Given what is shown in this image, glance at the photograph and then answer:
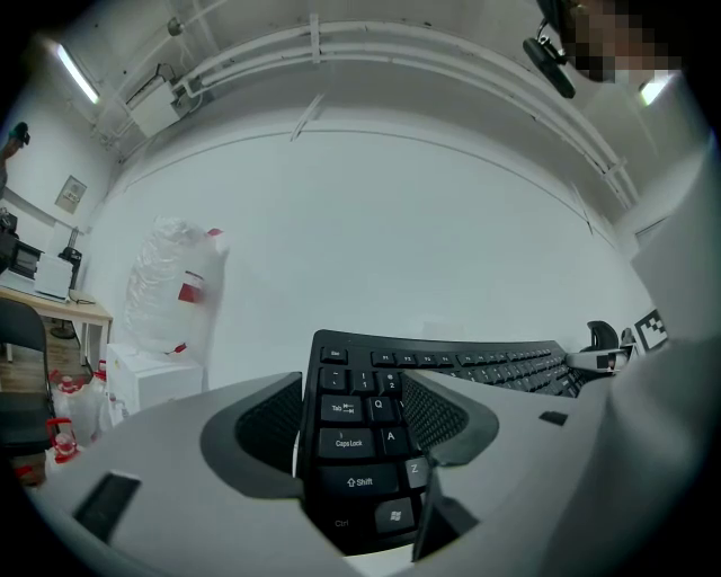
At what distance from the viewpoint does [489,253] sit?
634 millimetres

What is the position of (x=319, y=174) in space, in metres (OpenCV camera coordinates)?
(-0.197, -0.552, 0.717)

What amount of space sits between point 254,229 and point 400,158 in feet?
2.628

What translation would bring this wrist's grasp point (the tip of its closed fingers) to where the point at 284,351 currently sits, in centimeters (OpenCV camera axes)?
(-26.6, 15.9, 42.2)

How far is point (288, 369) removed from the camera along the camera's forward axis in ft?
1.697

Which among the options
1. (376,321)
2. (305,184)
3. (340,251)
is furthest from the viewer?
(305,184)

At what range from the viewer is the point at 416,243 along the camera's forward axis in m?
0.632

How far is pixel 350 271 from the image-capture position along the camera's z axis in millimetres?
602

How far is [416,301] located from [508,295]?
1.426 ft

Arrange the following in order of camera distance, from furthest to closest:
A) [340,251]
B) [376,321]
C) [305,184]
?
1. [305,184]
2. [340,251]
3. [376,321]

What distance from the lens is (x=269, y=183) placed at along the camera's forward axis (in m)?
0.710

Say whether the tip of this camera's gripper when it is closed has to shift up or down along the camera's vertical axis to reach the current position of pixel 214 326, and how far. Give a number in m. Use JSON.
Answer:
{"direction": "down", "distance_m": 0.096}

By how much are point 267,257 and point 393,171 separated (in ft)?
2.291

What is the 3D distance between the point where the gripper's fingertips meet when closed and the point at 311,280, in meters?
0.524

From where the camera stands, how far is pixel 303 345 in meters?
0.538

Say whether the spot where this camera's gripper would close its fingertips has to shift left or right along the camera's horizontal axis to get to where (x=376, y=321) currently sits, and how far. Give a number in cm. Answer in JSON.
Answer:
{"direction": "right", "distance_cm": 4.7}

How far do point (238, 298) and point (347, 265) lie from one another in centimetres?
44.2

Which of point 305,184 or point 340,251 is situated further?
point 305,184

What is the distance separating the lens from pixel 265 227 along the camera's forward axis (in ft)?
2.125

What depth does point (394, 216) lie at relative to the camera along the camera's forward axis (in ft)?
2.165

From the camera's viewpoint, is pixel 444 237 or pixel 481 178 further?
pixel 481 178

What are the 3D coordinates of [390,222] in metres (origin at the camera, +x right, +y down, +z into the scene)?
(0.120, -0.266, 0.653)

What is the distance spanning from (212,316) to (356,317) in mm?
583

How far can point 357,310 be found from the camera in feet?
1.867

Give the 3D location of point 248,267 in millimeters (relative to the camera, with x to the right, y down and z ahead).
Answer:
(-444, -84, 604)

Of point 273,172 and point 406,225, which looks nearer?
point 406,225

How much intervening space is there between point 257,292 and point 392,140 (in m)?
1.065
